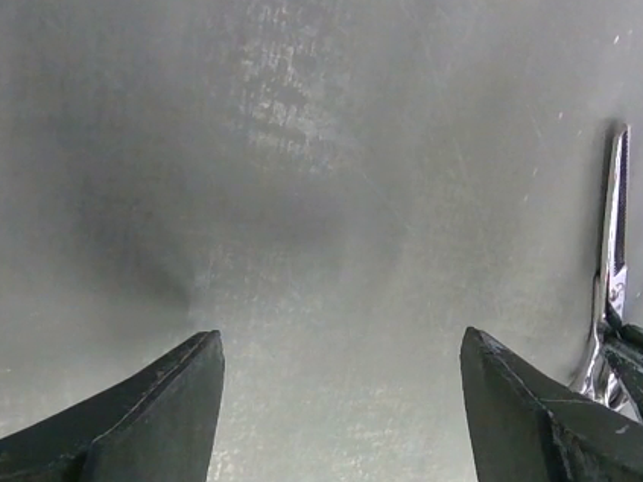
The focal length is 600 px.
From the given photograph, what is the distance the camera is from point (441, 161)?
0.172 metres

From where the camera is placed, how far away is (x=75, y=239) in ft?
0.442

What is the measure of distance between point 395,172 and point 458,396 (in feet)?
0.334

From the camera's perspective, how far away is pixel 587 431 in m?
0.082

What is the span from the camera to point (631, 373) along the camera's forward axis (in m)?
0.239

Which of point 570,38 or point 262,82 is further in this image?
point 570,38

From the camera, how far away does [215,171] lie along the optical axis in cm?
14.3

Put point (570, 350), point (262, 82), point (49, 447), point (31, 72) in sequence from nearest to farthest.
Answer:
point (49, 447)
point (31, 72)
point (262, 82)
point (570, 350)

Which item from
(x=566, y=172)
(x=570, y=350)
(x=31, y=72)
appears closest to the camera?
(x=31, y=72)

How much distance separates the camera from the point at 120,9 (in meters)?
0.120

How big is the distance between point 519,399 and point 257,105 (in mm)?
86

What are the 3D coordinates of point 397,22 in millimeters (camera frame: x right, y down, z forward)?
(19, -54, 148)

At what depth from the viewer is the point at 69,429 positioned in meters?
0.086

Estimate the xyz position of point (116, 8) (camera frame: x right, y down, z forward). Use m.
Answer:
(-0.040, -0.046, 0.120)

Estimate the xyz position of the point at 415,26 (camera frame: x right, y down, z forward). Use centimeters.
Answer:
(2.4, -5.4, 15.0)

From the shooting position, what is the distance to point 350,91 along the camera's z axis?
0.150m

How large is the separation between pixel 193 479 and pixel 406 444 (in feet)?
0.390

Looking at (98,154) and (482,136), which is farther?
(482,136)

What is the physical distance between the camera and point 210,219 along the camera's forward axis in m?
0.147

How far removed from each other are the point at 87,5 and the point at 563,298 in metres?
0.190

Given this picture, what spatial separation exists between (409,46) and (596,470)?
114 millimetres

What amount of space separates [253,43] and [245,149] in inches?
0.96

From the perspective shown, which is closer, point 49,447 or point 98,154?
point 49,447
